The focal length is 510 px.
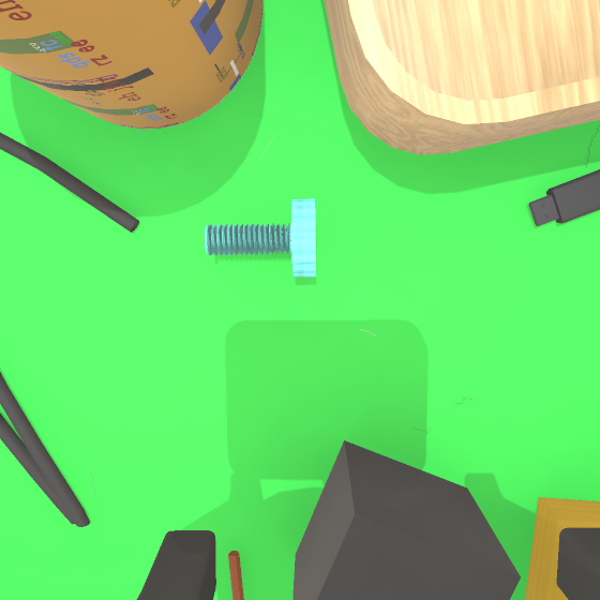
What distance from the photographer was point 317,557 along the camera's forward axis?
0.504ft

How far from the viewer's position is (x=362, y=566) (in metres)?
0.135

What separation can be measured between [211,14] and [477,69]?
0.088m

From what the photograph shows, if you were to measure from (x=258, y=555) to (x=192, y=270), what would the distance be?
10.6cm

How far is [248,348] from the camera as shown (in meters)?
0.176

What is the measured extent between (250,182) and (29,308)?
0.088 metres

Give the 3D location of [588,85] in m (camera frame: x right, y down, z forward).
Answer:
(0.065, -0.049, 0.116)

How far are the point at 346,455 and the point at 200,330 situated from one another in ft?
0.211

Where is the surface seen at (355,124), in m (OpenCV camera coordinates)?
(0.018, -0.057, 0.166)

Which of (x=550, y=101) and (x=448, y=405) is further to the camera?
(x=448, y=405)

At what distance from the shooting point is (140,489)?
0.185m

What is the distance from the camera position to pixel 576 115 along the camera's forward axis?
13.6cm

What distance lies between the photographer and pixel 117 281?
0.572ft

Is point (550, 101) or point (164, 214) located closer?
point (550, 101)

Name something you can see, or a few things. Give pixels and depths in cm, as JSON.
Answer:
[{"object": "plug", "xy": [568, 200], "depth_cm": 16.2}, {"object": "bolt", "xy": [271, 239], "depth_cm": 15.6}, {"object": "hex key", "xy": [236, 575], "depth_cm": 18.4}, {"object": "cube", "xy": [398, 537], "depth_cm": 13.4}]

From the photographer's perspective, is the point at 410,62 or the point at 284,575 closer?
the point at 410,62

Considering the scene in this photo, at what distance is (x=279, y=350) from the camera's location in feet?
0.578

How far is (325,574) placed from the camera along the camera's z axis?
0.455ft
